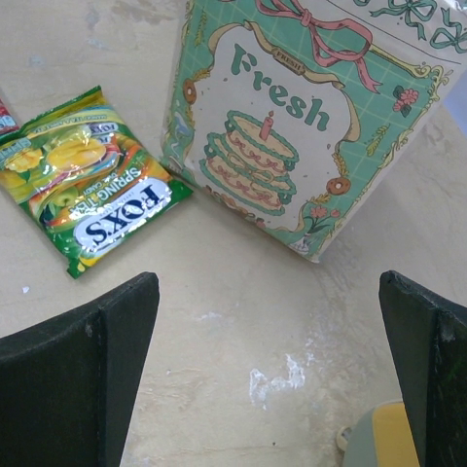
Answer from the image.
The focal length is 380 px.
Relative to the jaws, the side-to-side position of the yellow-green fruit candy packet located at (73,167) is 18 centimeters to the left.
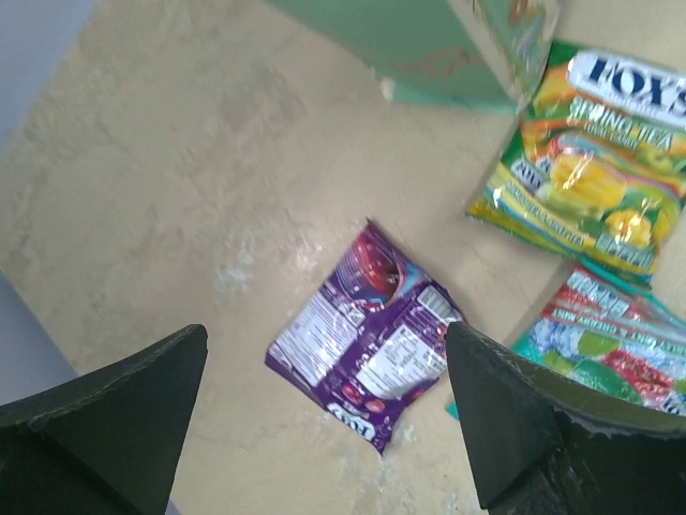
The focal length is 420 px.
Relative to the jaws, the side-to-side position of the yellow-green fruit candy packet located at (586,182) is 18 centimeters to the right.
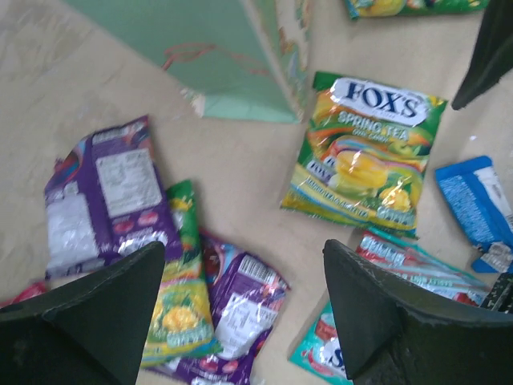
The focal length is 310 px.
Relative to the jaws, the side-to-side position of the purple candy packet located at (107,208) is 14 centimeters to the left.
